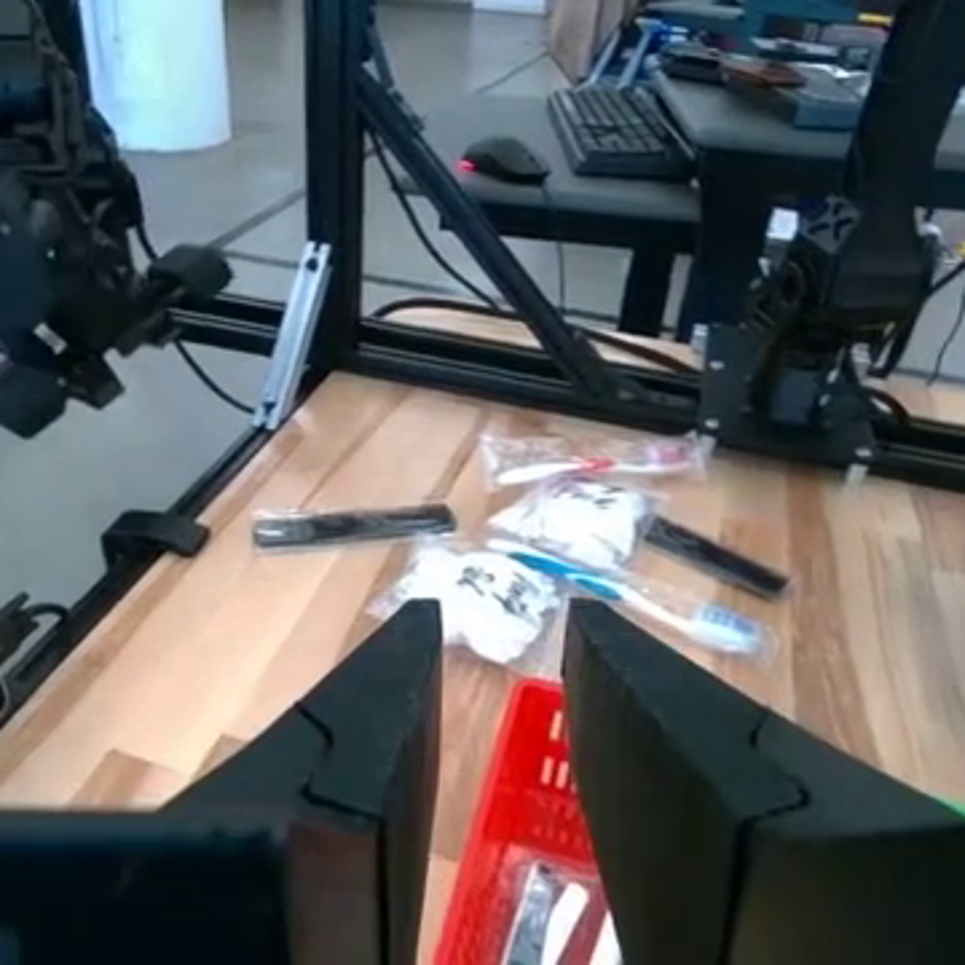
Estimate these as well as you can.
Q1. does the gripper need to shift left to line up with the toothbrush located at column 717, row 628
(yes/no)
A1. No.

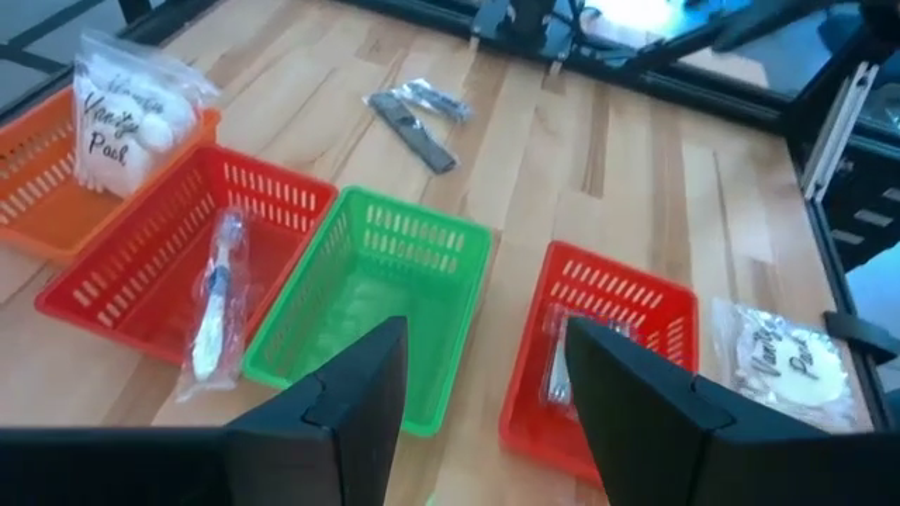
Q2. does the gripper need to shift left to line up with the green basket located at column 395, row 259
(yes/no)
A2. Yes.

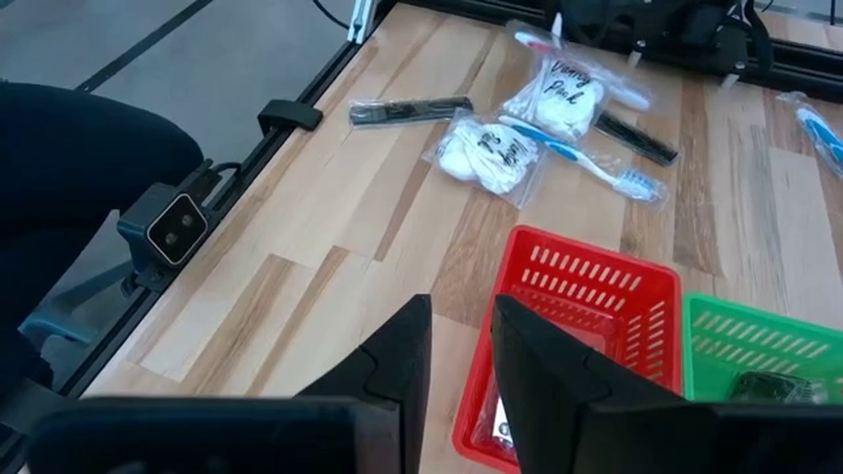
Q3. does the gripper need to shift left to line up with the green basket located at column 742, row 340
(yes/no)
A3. No.

